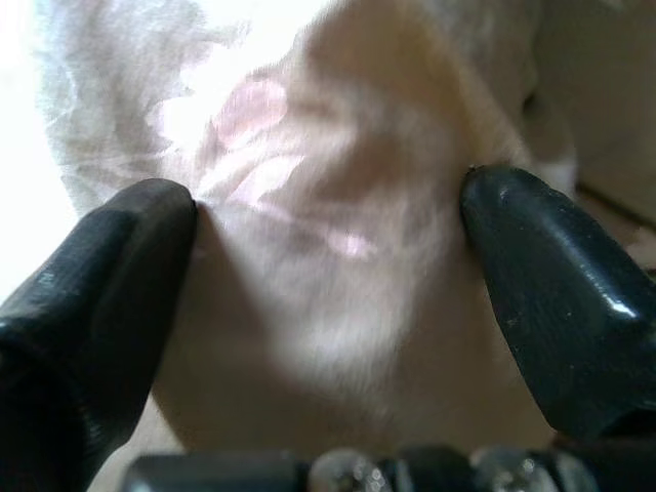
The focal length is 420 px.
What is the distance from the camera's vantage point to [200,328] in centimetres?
8.7

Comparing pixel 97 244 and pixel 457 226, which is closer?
pixel 97 244

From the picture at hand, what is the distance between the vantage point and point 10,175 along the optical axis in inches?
4.25

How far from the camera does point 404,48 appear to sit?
9.2 centimetres

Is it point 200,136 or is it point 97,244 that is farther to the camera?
point 200,136

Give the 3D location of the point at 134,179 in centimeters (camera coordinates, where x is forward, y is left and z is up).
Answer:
(9.9, 4.6, 1.5)

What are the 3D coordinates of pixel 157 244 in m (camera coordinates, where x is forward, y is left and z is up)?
(0.074, 0.031, 0.000)

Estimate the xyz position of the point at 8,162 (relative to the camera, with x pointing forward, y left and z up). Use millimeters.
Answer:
(109, 85, 21)

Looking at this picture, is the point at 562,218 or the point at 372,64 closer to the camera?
the point at 562,218

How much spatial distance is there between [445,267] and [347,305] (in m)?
0.02

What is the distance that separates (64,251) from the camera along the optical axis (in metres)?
0.06

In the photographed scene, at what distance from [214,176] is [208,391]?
0.153 feet

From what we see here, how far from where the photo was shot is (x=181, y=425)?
8.4 cm

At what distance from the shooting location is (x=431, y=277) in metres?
0.09

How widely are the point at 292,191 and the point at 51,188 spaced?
6.1 cm

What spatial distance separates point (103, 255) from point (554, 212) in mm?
72

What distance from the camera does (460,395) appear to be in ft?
0.29

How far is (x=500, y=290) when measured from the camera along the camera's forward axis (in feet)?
0.27

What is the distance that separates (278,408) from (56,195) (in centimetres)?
7.4

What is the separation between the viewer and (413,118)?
0.09m

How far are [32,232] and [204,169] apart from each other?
49 mm
